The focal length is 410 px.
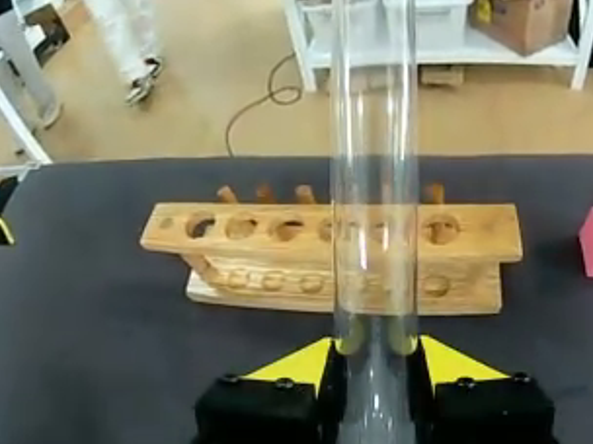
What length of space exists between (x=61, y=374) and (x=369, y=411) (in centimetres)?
34.5

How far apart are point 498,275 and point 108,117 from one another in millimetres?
2272

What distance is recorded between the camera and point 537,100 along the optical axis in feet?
4.504

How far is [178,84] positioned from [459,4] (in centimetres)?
147.0

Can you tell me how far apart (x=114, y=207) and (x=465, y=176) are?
0.361m

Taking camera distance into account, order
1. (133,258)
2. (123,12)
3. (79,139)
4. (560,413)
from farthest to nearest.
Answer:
(79,139) > (123,12) > (133,258) > (560,413)

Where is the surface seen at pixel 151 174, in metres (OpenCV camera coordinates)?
(-0.163, -0.050, 0.438)

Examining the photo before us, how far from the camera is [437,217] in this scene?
0.737 ft

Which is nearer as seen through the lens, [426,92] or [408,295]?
[408,295]

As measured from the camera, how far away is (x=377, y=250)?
0.095 m

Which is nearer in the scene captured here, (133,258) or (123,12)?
(133,258)

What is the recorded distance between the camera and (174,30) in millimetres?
2537

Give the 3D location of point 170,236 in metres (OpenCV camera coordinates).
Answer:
(-0.085, 0.011, 0.269)

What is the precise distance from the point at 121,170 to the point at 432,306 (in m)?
0.373

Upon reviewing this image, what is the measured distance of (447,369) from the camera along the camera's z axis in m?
0.085

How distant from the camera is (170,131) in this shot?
1839mm

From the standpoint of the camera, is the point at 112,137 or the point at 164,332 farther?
the point at 112,137

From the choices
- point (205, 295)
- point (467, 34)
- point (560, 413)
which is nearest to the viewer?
point (560, 413)

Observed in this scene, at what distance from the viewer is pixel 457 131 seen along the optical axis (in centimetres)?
139.0

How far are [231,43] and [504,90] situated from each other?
4.932 feet

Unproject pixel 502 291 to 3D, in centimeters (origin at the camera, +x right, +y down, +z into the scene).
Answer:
(14.7, 5.3, 27.0)

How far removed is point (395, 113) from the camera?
0.300 feet

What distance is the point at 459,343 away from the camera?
0.259m
